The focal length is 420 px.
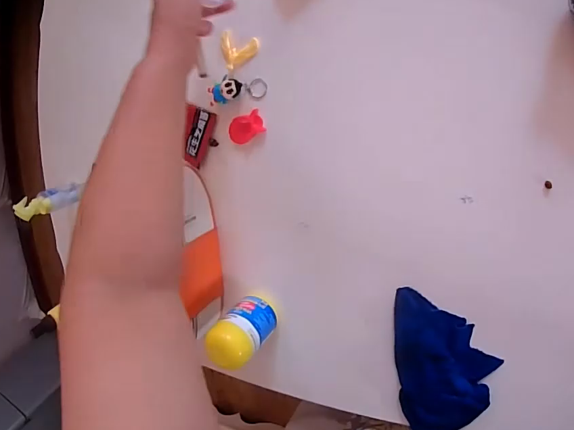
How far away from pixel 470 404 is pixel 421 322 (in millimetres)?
132

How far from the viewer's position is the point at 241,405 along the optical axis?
1.41 m

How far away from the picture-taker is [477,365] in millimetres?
446

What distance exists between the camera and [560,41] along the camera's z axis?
31.0 centimetres

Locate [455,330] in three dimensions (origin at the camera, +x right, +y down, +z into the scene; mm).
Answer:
(196, 136, 446)

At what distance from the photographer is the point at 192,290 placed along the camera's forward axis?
526 mm

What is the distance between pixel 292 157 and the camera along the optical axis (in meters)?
0.49

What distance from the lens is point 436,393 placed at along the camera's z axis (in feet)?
1.46

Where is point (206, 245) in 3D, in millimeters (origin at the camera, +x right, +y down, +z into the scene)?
(-108, 38, 544)

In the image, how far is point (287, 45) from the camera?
0.45 m

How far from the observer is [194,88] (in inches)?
19.86

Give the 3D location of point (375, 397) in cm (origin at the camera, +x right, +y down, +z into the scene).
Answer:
(11.6, 25.7, 53.4)

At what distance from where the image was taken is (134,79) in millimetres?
322
